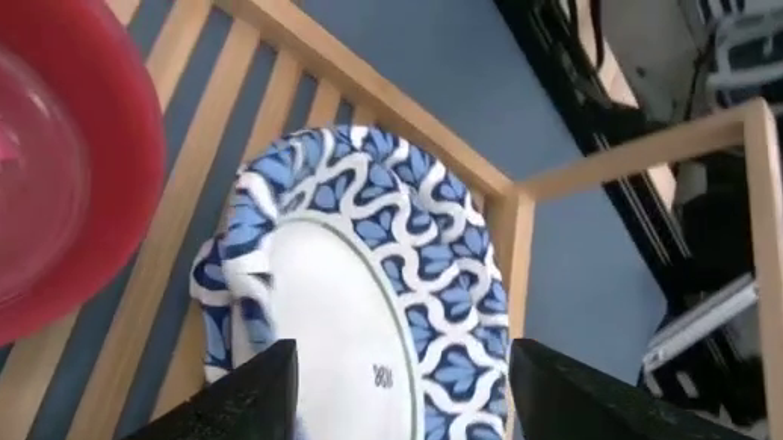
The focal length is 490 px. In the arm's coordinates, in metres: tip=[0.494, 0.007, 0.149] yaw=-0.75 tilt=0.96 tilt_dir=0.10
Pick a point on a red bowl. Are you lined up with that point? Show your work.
Red bowl: pixel (62, 35)
Where the gripper would land if lowered straight down: (179, 395)
Offset right in the image ≈ -0.069 m
Offset up in the image ≈ 0.094 m
Image right, in the arm's axes = (cos(yaw), sin(yaw)) = (cos(-0.75), sin(-0.75)) = (0.732, -0.682)
Image up, in the arm's axes = (-sin(yaw), cos(yaw)) = (0.682, 0.732)
Move = offset right × image right + offset up × image up = -0.069 × (0.732, -0.682) + 0.094 × (0.682, 0.732) = (0.014, 0.116) m
New position = tip + move = (0.494, 0.007) + (0.014, 0.116) = (0.508, 0.123) m
Distance to move = √(0.014² + 0.116²) = 0.117 m
Lined up (within 0.02 m)? 0.117 ≥ 0.02, so no
